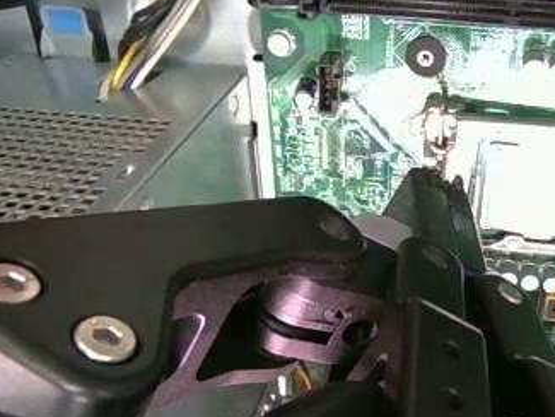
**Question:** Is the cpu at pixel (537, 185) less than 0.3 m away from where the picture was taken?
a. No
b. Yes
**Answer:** b

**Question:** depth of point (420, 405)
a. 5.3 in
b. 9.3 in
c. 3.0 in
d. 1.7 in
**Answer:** c

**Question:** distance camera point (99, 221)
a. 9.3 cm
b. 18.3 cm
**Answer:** a

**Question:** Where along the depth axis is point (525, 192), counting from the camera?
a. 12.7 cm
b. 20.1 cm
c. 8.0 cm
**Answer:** b

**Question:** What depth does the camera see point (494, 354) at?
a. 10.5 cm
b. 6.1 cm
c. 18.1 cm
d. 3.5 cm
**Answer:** a

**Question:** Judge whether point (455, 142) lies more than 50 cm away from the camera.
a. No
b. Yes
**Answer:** a

